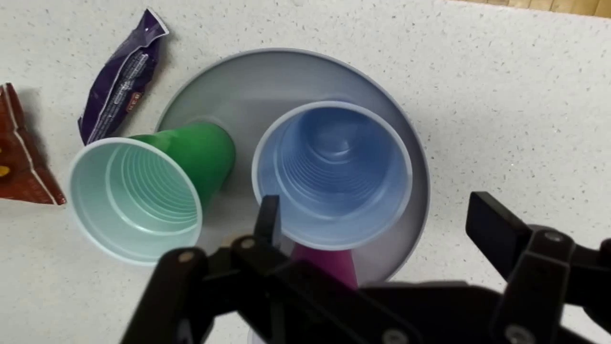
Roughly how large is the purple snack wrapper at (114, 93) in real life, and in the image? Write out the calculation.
Actual span ~ 13.3 cm
Opposite edges: (83, 141), (162, 22)
Span in the image = sqrt((162 - 83)**2 + (141 - 22)**2) = 143 px
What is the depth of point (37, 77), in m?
0.336
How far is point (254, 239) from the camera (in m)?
0.114
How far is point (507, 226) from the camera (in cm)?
12.7
